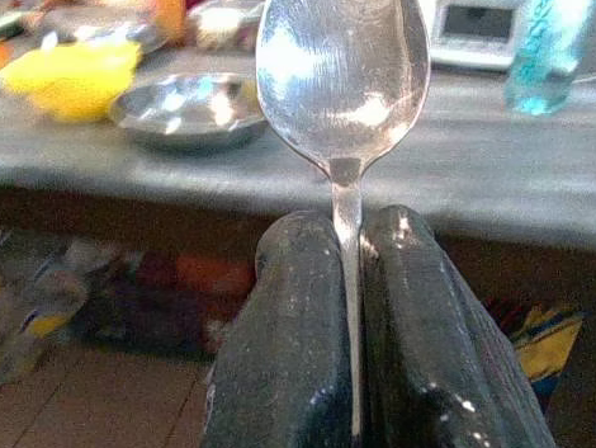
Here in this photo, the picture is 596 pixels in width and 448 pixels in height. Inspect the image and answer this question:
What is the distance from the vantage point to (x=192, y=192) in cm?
40.6

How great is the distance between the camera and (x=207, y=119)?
0.498 metres

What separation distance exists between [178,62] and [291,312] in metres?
0.710

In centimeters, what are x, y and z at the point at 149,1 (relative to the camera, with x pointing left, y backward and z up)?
(22.3, -75.1, 33.2)

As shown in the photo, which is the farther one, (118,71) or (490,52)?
(490,52)

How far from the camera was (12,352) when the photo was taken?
41.45 inches

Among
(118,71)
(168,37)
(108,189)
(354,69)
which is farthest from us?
(168,37)

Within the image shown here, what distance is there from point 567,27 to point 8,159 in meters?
0.550

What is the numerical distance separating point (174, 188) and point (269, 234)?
0.325 meters

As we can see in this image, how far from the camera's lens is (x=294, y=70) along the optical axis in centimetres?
11.8

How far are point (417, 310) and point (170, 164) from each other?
386mm

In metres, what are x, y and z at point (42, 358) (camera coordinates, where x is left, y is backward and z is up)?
(0.573, -1.161, -0.300)

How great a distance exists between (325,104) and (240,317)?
6.2 cm

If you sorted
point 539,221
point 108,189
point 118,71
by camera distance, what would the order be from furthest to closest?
point 118,71
point 108,189
point 539,221

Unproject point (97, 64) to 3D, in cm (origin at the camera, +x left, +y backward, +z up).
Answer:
(18.9, -47.5, 15.1)

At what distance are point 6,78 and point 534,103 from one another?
0.535 m

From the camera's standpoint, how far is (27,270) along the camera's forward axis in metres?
1.015

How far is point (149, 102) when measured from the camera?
0.501 meters

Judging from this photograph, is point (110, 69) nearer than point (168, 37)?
Yes

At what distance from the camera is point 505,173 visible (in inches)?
16.75

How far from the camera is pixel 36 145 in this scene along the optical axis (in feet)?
1.484

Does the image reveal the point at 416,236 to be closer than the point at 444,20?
Yes

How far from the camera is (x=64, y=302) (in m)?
1.048
